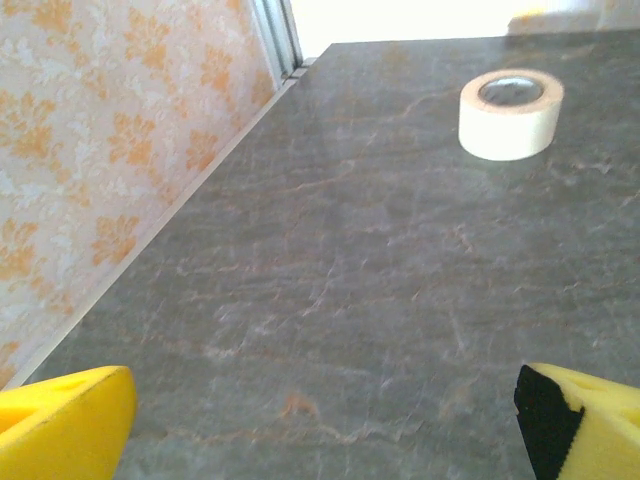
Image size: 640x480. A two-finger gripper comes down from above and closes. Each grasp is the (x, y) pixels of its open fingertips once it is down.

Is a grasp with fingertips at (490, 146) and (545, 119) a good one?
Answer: No

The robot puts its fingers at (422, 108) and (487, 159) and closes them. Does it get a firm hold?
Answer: No

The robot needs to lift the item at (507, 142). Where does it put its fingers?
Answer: [[445, 124], [572, 127]]

